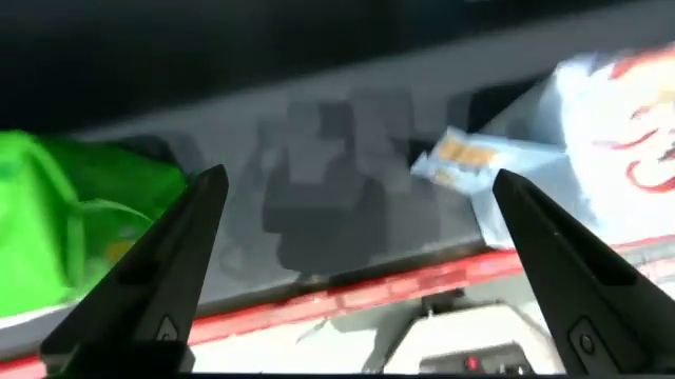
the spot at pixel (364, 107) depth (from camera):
25 cm
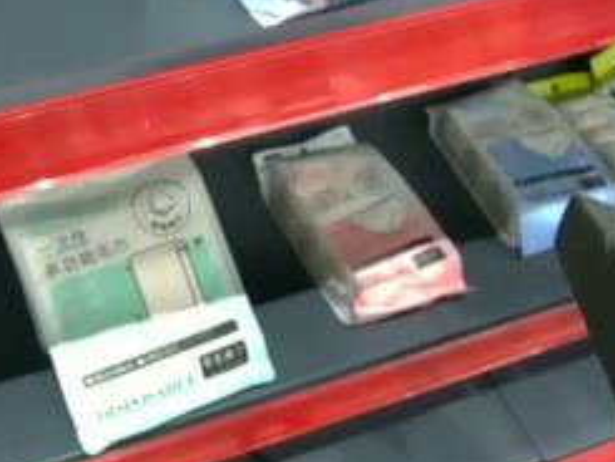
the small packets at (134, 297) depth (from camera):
70 cm
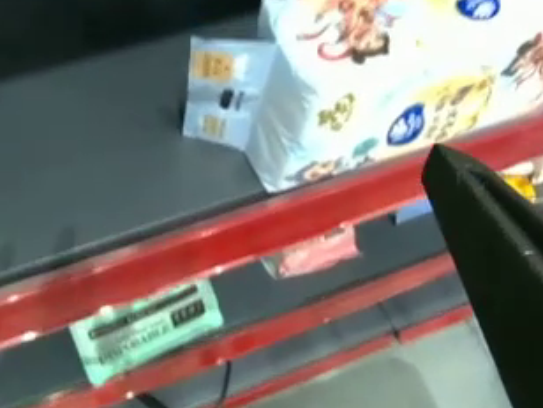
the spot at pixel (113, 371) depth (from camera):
67 cm
